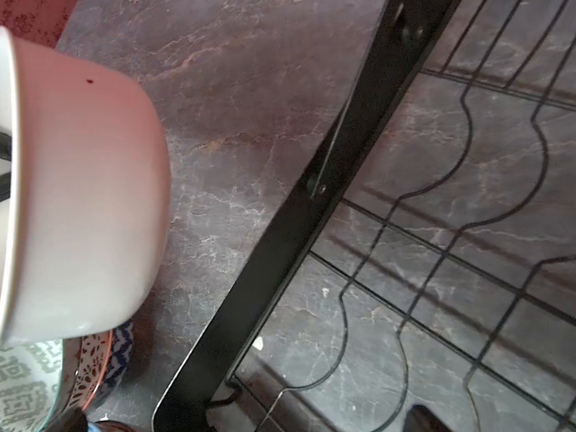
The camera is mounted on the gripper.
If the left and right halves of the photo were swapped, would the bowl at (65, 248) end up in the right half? yes
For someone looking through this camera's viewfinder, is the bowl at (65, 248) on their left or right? left
